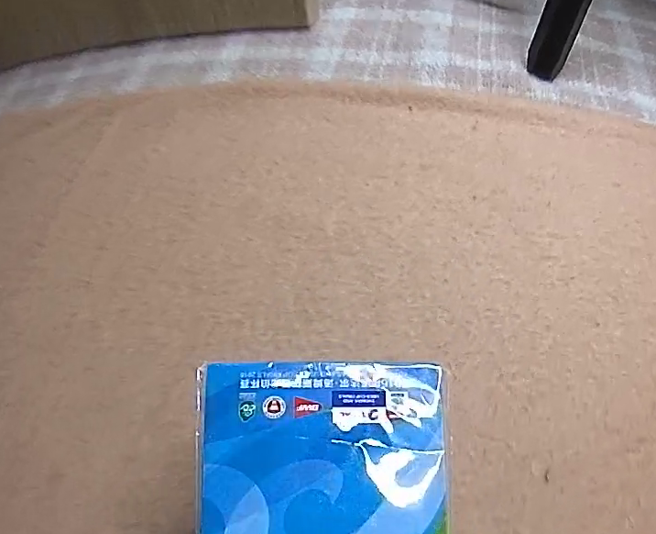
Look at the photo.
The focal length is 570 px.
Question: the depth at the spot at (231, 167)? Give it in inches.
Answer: around 9.0 inches

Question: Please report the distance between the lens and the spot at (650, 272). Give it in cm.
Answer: around 17.9 centimeters

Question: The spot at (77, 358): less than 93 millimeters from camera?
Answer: no

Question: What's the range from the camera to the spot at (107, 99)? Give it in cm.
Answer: around 27.8 centimeters

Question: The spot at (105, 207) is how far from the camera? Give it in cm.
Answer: around 22.9 centimeters

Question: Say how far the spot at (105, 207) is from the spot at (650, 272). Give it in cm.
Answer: around 21.4 centimeters

